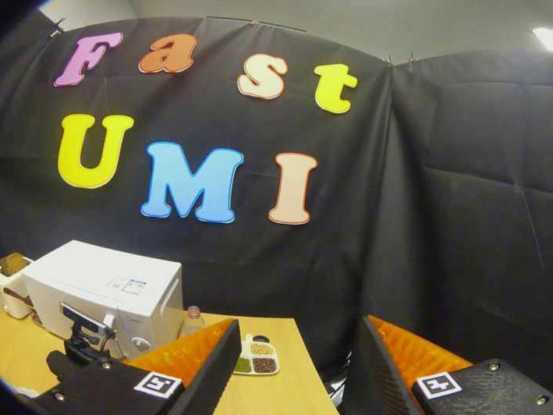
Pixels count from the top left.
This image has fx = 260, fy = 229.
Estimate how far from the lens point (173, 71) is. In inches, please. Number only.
29.4
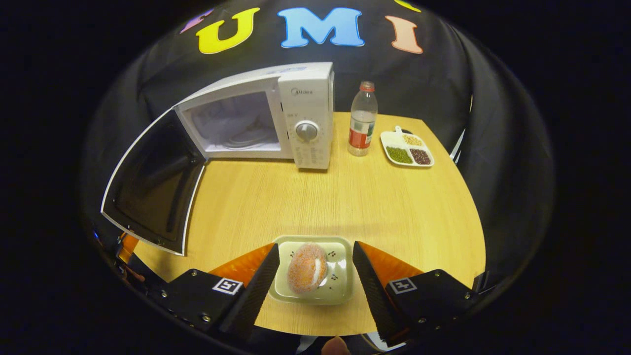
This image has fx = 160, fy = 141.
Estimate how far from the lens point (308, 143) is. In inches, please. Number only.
12.1
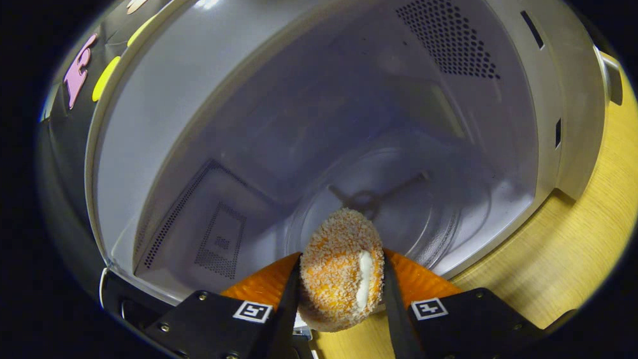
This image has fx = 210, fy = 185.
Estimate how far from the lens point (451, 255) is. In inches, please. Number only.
4.7
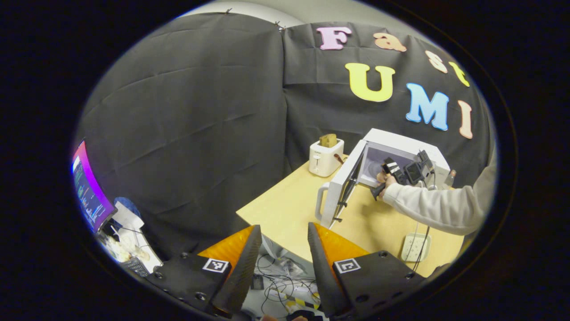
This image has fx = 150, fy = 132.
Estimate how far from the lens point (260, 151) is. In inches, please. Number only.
41.0
